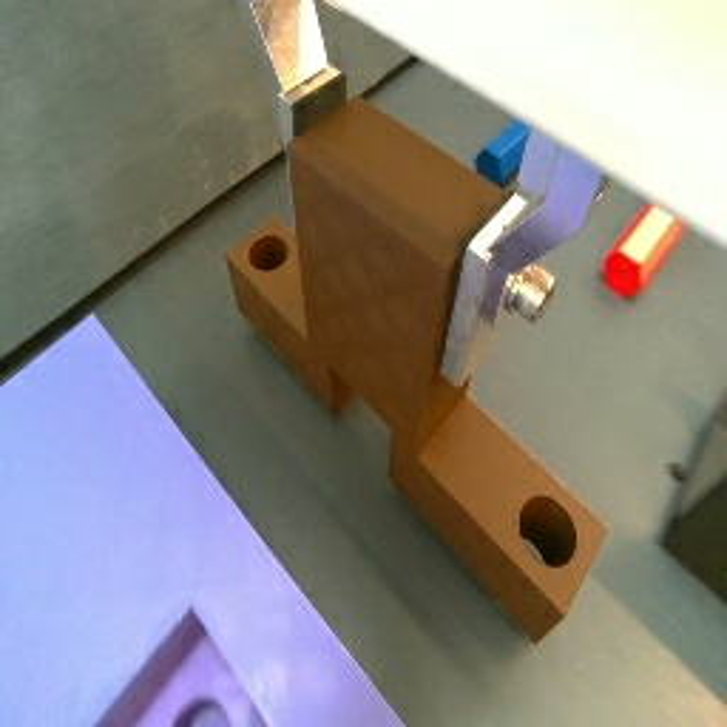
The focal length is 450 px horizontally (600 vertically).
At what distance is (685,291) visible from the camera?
252mm

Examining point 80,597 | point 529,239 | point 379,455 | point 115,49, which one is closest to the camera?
point 529,239

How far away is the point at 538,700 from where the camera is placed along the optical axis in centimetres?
16.0

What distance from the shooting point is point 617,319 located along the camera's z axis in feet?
0.80

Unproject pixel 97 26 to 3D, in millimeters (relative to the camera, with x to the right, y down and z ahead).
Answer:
(-142, -141, 243)

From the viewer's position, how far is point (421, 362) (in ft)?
0.48

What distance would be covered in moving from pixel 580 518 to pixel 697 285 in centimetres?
16.2

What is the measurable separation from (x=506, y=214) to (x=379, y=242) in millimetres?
37

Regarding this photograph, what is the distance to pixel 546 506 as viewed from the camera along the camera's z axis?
17.7 cm

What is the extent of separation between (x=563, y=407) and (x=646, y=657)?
3.35 inches

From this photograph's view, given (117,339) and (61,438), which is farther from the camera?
(117,339)

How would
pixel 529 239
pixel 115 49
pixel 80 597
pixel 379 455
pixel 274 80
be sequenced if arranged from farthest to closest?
pixel 115 49, pixel 379 455, pixel 274 80, pixel 80 597, pixel 529 239

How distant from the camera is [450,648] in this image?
0.17m

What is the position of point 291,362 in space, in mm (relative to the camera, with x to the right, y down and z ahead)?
(-31, -2, 219)

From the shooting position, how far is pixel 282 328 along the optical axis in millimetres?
224

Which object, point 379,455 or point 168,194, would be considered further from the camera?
point 168,194

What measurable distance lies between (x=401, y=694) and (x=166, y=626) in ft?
0.29

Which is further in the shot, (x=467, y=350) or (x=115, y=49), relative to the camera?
(x=115, y=49)

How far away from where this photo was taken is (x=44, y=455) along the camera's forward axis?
14.5 cm

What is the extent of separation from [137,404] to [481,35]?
5.39 inches

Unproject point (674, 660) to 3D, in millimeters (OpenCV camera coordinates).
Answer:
(120, 83, 165)

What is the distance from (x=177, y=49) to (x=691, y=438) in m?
0.32

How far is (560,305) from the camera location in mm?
248
